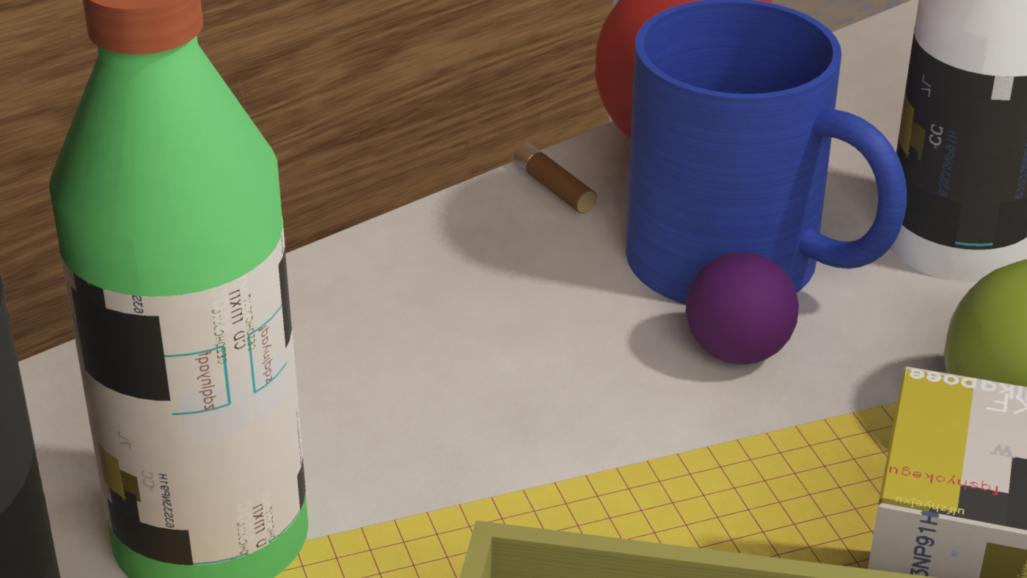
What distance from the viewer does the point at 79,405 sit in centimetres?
64.5

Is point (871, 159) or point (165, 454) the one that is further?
point (871, 159)

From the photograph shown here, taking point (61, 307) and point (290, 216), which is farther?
point (290, 216)

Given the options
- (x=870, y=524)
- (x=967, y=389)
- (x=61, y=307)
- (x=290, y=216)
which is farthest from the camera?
(x=290, y=216)

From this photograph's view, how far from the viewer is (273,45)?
38.17 inches

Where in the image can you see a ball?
[742, 308]

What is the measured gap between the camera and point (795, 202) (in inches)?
26.38

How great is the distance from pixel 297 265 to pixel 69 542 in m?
0.163

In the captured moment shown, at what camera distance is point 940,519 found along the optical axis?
491mm

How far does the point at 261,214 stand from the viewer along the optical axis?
1.661 feet

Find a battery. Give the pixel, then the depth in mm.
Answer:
[554,177], 747 mm

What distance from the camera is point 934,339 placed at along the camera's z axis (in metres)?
0.676

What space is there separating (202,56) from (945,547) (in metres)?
0.238

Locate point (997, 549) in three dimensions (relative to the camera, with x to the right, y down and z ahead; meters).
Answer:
(0.128, 0.069, 0.492)

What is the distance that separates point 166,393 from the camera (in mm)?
521

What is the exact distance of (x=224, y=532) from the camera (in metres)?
0.555

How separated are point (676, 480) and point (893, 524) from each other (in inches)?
4.98

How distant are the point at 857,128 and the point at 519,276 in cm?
14.2

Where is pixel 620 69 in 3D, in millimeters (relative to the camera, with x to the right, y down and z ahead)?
(43, -88, 740)
